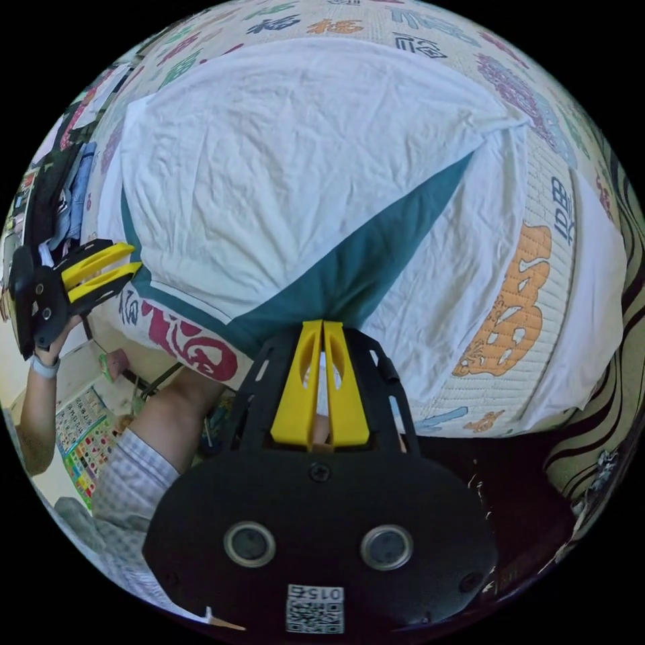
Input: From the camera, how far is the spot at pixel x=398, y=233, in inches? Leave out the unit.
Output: 4.1
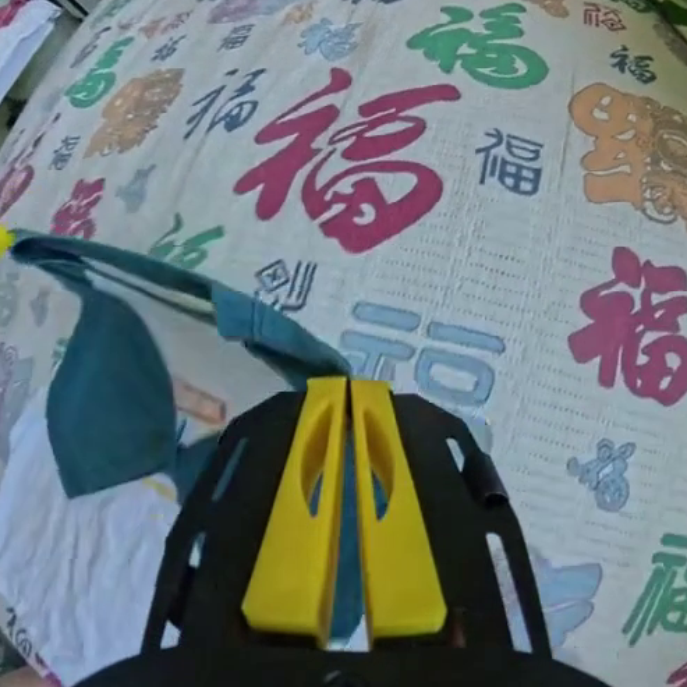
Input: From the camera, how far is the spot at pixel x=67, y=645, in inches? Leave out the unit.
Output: 11.6
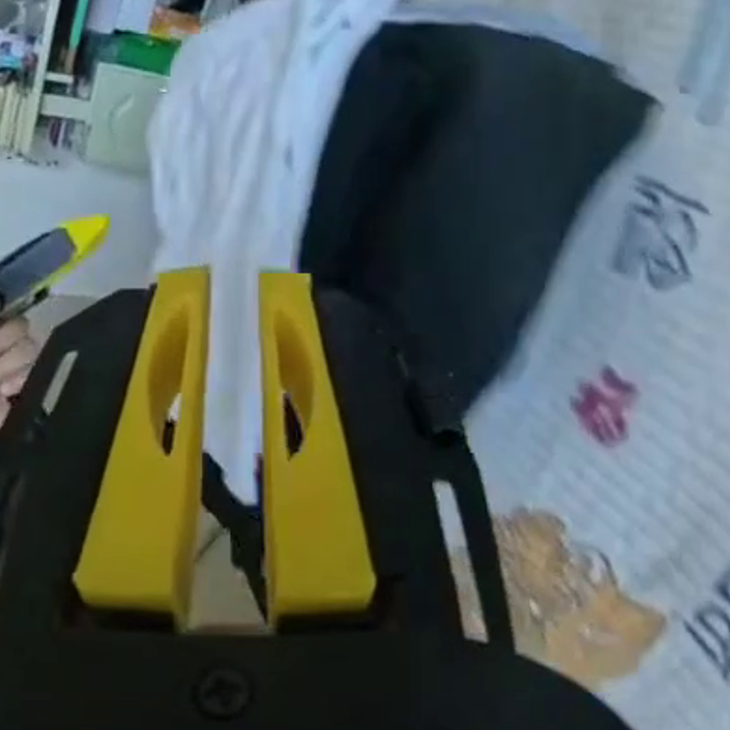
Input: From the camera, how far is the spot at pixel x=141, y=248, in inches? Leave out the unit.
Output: 89.2
